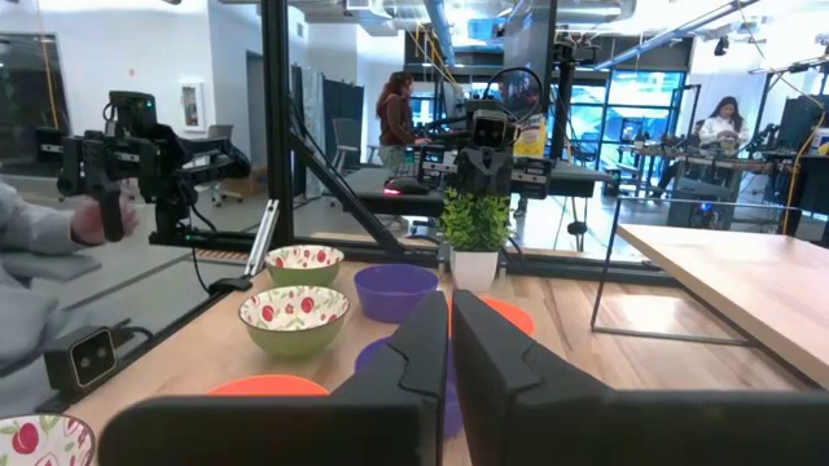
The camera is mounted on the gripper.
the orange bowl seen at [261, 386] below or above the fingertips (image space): below
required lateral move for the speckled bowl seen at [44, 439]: left
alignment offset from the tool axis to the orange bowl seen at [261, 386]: 13.5 cm left, 17.9 cm down
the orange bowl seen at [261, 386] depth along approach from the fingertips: 18.2 cm
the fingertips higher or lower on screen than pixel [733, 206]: lower
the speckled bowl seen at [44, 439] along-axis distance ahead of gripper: 12.3 cm
